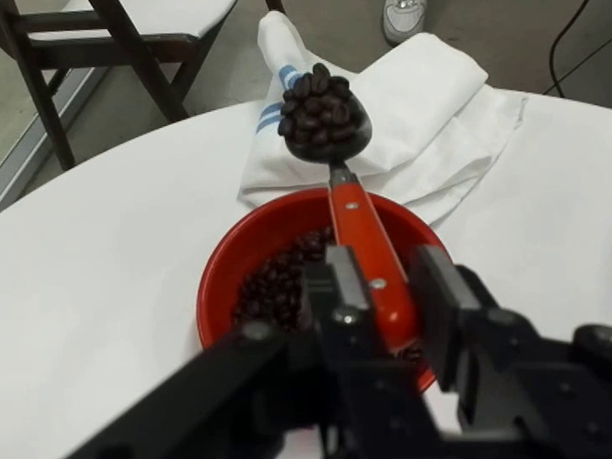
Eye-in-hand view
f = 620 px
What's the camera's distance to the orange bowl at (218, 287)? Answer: Around 399 mm
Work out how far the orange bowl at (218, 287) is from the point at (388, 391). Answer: Around 307 mm
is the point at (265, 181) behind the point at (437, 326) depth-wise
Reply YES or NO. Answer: YES
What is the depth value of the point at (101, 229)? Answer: Around 504 mm
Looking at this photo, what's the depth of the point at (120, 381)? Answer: Around 432 mm
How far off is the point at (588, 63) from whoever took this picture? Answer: Around 1455 mm
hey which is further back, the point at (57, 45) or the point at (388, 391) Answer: The point at (57, 45)
